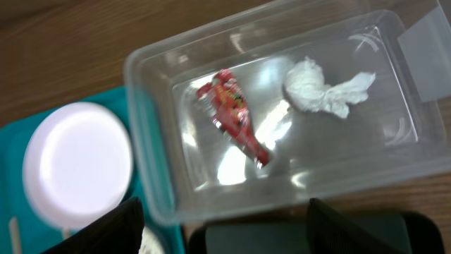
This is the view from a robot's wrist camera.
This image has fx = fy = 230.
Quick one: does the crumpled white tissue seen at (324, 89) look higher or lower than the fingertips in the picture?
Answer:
Higher.
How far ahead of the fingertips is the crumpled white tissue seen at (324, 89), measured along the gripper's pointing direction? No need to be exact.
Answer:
19 cm.
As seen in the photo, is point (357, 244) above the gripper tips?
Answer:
No.
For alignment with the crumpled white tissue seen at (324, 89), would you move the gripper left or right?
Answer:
Right.
